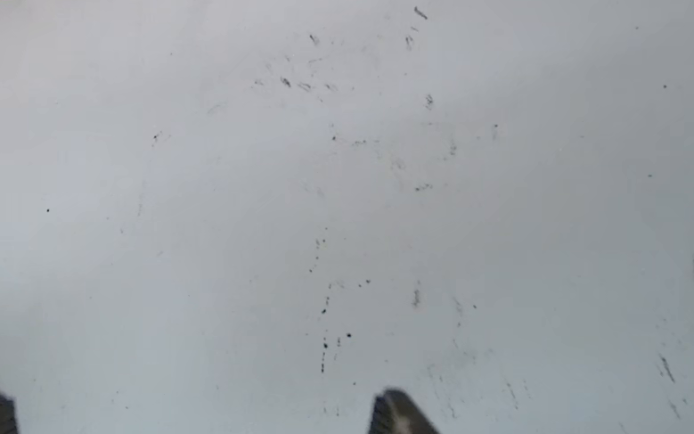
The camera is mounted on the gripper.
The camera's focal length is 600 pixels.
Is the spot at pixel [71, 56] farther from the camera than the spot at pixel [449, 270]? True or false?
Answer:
True
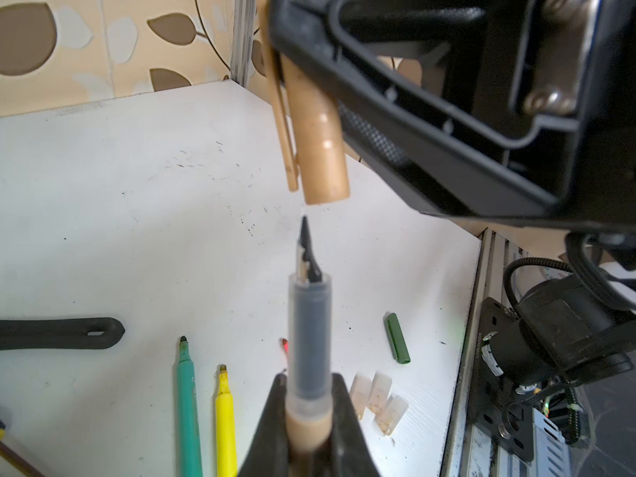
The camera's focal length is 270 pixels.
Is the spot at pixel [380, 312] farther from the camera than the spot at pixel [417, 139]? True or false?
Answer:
True
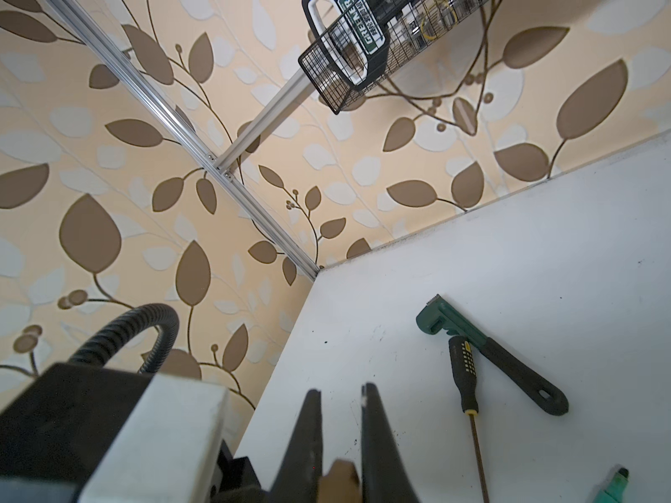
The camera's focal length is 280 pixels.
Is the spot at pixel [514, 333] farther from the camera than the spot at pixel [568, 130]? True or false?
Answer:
False
